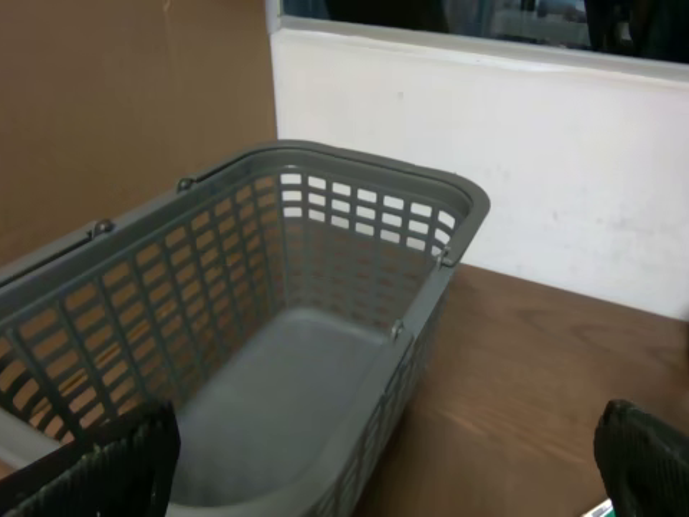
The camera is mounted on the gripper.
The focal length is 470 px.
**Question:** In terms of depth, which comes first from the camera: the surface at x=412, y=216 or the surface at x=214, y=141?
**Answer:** The surface at x=412, y=216 is closer.

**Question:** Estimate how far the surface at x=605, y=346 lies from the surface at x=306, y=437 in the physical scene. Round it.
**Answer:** Best guess: 47 centimetres.

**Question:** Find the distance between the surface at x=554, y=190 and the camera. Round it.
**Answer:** Its depth is about 72 centimetres.

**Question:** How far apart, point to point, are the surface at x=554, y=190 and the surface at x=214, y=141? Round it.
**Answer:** Approximately 54 centimetres.

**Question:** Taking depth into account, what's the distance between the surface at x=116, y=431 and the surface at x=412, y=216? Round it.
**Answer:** approx 48 centimetres

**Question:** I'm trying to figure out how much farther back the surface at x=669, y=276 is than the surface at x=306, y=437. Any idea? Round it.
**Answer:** Roughly 16 centimetres farther from the camera.

